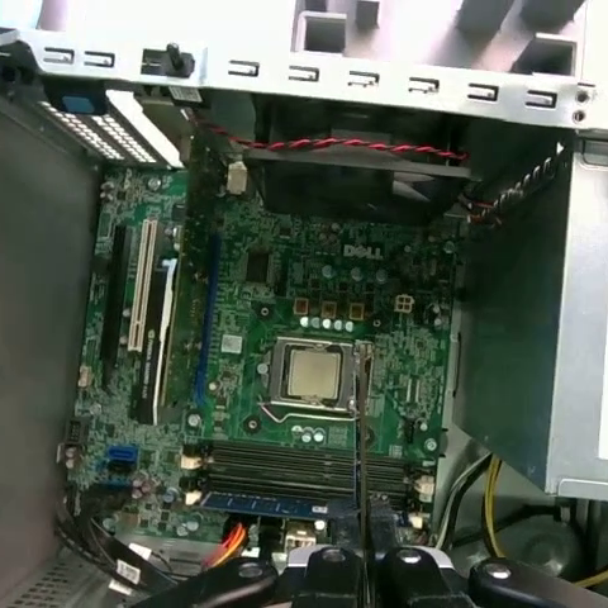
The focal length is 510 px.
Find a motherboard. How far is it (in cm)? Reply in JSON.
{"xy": [237, 316], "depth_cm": 33.5}
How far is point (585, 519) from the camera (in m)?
0.337
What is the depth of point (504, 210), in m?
0.273
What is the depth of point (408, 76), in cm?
18.1
